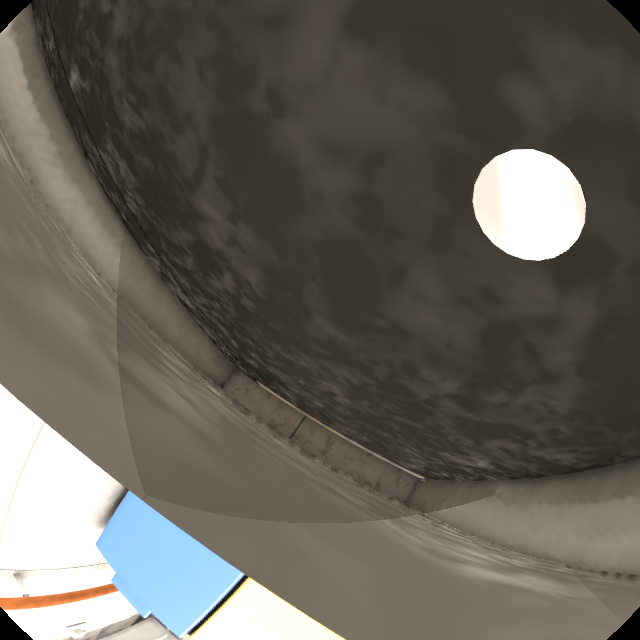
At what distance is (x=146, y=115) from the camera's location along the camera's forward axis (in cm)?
11.7

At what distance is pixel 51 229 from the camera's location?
0.281 feet

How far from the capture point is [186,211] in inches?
7.83

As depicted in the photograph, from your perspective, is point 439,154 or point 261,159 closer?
point 439,154

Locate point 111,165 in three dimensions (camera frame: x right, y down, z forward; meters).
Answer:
(-0.268, -0.199, 0.213)

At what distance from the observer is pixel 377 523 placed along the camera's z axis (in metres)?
0.059

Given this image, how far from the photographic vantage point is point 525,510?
18.8cm

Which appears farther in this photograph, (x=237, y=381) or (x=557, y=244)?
(x=237, y=381)

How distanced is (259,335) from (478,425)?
11.82 inches

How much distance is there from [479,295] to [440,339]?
47mm

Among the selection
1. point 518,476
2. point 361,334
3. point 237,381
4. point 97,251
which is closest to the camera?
point 361,334

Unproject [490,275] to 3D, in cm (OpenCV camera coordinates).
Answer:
(7.1, -1.9, 9.1)

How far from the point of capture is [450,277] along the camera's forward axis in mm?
105

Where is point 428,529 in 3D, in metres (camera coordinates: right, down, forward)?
(0.061, 0.118, 0.104)

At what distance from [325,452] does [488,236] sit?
0.855 metres

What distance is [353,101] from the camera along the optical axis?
0.220 feet

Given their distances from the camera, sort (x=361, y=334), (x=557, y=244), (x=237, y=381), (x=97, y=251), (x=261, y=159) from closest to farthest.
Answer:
(x=557, y=244)
(x=261, y=159)
(x=361, y=334)
(x=97, y=251)
(x=237, y=381)

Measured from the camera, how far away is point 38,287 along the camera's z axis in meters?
0.022

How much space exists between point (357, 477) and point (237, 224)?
0.830 m

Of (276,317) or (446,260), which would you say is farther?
(276,317)

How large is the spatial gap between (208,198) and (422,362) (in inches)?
7.73

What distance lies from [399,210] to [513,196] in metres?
0.046

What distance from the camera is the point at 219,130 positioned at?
106mm
